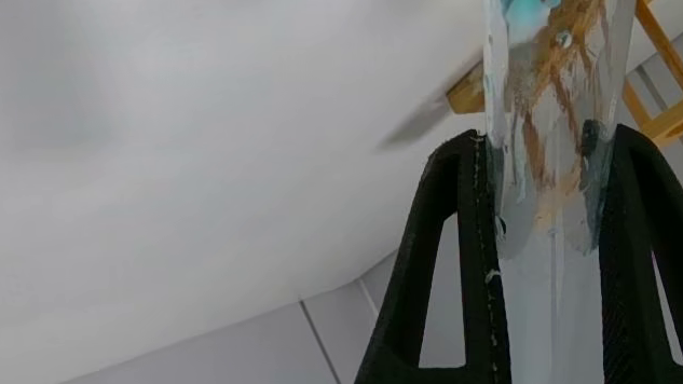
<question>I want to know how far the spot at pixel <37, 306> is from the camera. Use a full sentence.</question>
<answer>The spot at pixel <37, 306> sits 16.6 inches from the camera.</answer>
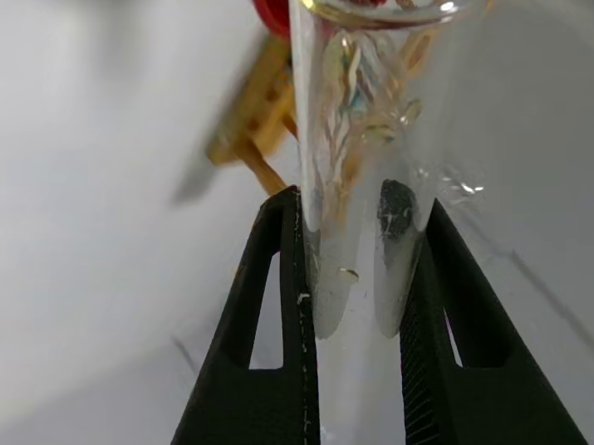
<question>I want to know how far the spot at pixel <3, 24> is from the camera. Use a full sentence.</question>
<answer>The spot at pixel <3, 24> sits 8.4 inches from the camera.</answer>
